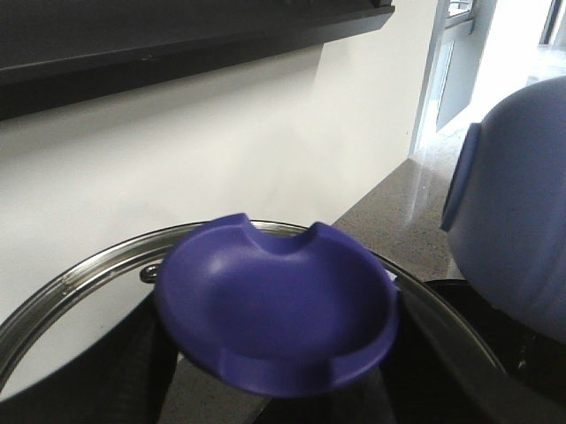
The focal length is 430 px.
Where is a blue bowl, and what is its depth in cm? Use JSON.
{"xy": [286, 317], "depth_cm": 11.0}
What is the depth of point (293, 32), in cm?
32.2
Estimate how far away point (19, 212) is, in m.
0.262
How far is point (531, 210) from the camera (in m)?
0.197
